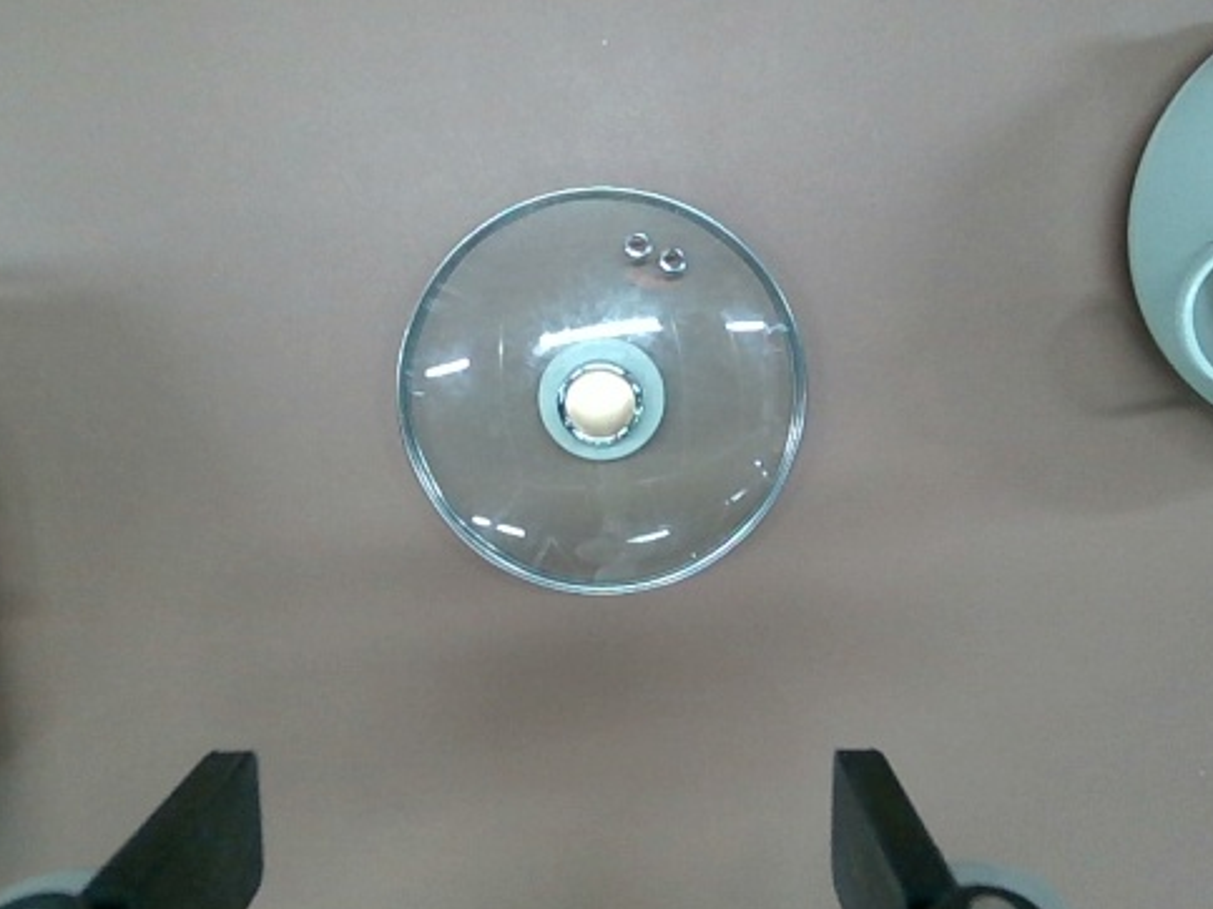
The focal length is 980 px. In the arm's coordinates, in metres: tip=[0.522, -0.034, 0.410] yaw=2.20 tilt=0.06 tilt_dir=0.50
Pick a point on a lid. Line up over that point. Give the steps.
Lid: pixel (598, 375)
Spot straight below the gripper: (597, 417)
Gap right in the image ≈ 0.001 m
Gap up in the image ≈ 0.023 m
Image right, in the arm's axes = (cos(yaw), sin(yaw)) = (cos(2.20), sin(2.20)) = (-0.589, 0.808)
Image up, in the arm's axes = (-sin(yaw), cos(yaw)) = (-0.808, -0.589)
Move = gap right × image right + gap up × image up = 0.001 × (-0.589, 0.808) + 0.023 × (-0.808, -0.589) = (-0.019, -0.013) m
New position = tip + move = (0.522, -0.034) + (-0.019, -0.013) = (0.503, -0.047) m
Length of the move = √((-0.019)² + (-0.013)²) = 0.023 m
Already lined up (within 0.02 m)? 0.023 ≥ 0.02, so no
